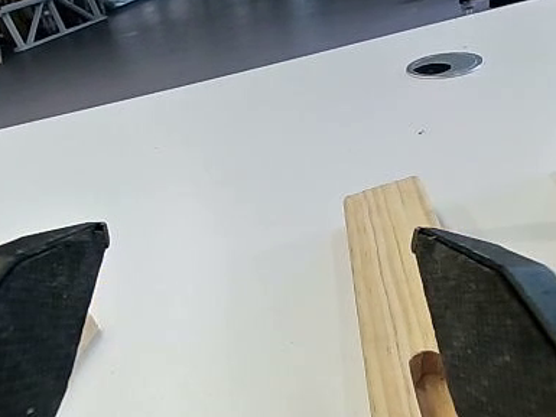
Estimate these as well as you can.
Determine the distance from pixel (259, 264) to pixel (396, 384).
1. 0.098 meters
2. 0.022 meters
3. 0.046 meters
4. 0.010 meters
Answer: 1. 0.098 meters
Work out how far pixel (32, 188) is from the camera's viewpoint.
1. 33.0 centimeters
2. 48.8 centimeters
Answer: 1. 33.0 centimeters
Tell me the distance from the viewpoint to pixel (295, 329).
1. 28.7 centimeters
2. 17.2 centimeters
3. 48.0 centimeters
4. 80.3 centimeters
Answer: 2. 17.2 centimeters
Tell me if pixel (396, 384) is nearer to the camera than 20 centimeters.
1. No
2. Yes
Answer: 2. Yes
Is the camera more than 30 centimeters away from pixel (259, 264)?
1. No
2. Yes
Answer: 1. No
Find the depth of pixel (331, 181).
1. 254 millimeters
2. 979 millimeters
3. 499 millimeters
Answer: 1. 254 millimeters
